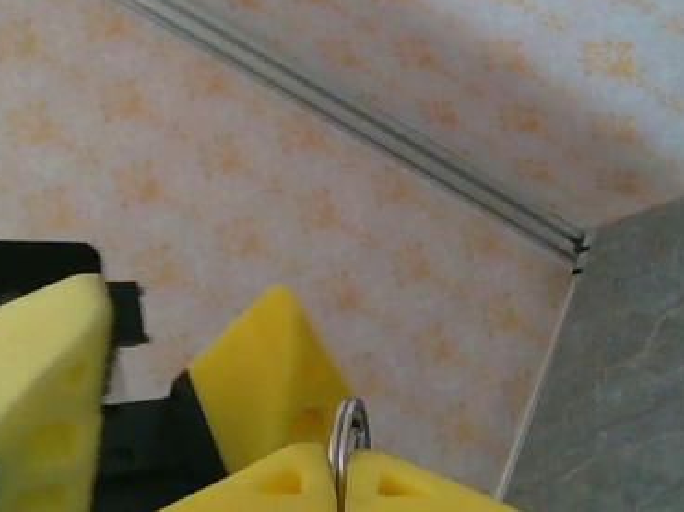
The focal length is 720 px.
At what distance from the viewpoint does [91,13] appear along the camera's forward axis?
769 mm

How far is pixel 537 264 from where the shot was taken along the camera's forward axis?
2.865 ft

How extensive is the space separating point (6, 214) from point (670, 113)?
2.064 ft

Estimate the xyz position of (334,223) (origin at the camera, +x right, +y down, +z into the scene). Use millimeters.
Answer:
(-8, -37, 812)

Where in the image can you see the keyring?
[345, 431]

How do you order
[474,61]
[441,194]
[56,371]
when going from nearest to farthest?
[56,371]
[474,61]
[441,194]

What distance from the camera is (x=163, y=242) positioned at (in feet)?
2.48

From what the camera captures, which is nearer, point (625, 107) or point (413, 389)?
point (625, 107)

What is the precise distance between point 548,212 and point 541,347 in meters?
0.16

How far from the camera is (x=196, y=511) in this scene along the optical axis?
0.07m

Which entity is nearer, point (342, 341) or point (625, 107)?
point (625, 107)

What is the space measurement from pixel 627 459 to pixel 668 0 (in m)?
0.35

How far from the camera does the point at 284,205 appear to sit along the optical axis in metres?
0.80

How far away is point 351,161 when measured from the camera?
82.8cm

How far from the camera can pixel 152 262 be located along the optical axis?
0.75 meters

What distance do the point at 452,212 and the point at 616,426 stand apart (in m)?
0.33

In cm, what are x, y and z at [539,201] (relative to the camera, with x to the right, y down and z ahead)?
(23.3, -6.5, 84.6)

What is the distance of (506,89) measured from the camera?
2.222ft
